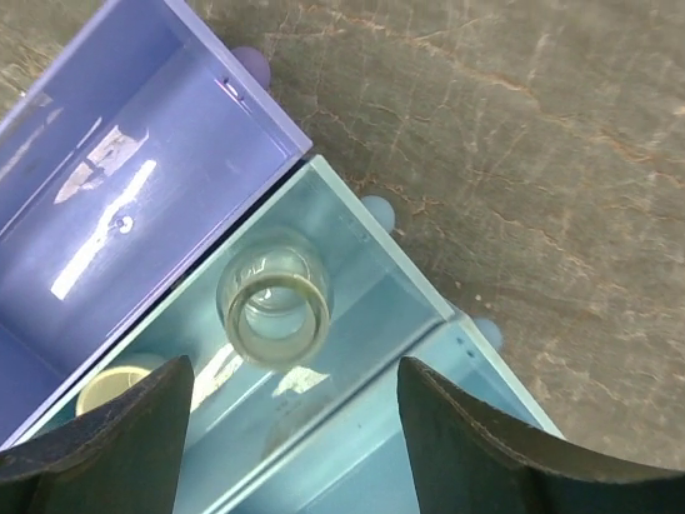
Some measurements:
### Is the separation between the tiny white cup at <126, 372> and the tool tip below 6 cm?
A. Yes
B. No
B.

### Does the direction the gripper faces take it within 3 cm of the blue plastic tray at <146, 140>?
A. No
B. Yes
A.

